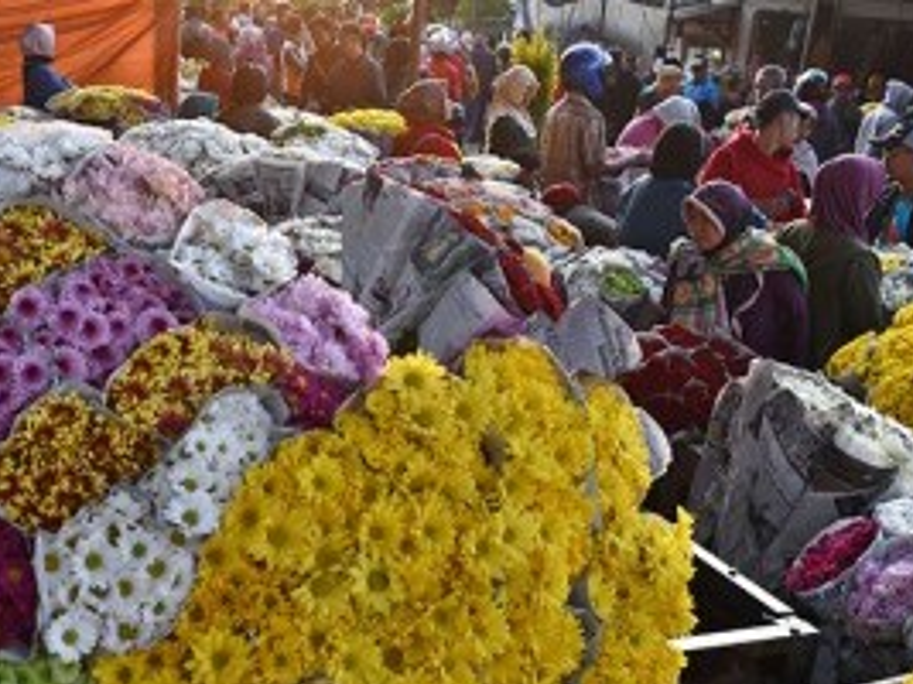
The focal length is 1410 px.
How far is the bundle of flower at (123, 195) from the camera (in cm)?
228.7
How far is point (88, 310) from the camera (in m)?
2.10
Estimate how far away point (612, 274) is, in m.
5.30
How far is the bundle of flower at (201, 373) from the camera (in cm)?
205.7
